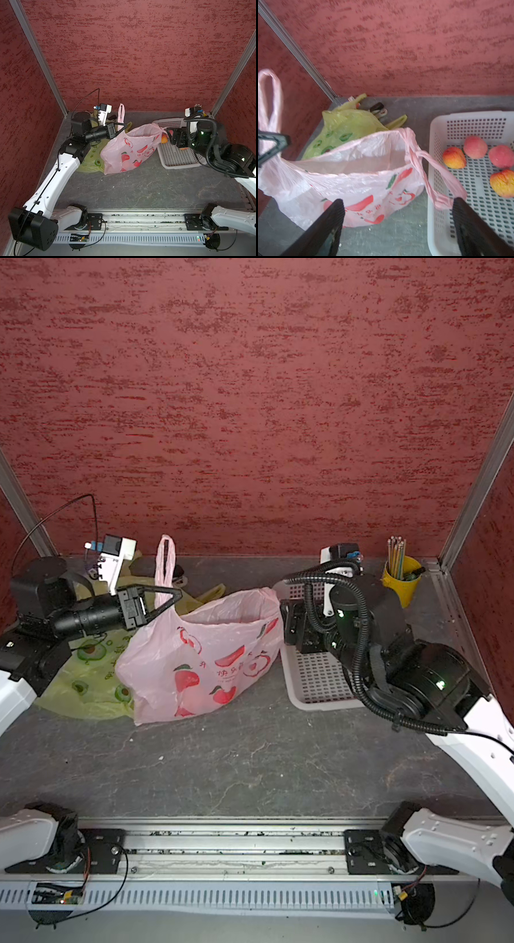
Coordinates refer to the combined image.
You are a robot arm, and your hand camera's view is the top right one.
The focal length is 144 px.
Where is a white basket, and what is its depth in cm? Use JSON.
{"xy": [481, 115], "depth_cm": 43.1}
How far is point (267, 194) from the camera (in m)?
0.251
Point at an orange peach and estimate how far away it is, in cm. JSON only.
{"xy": [454, 158], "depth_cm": 42.0}
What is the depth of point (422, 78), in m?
0.635
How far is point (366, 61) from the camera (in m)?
0.653
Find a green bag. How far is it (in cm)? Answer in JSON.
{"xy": [348, 124], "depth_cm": 65.5}
